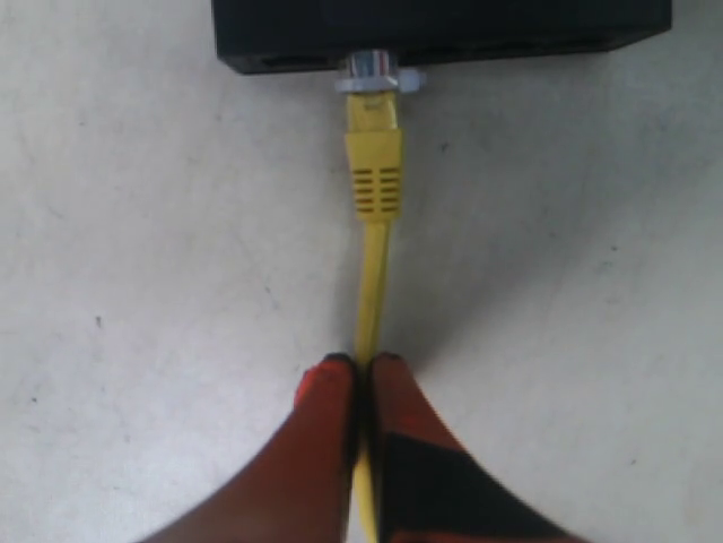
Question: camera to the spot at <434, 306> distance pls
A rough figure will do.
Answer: 13 cm

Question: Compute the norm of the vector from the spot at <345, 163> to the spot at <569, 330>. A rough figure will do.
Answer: 7 cm

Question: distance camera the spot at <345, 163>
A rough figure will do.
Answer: 12 cm

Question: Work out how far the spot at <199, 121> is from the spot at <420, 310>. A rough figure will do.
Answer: 7 cm

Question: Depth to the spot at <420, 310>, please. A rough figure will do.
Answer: 13 cm

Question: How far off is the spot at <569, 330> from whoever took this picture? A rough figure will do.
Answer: 13 cm

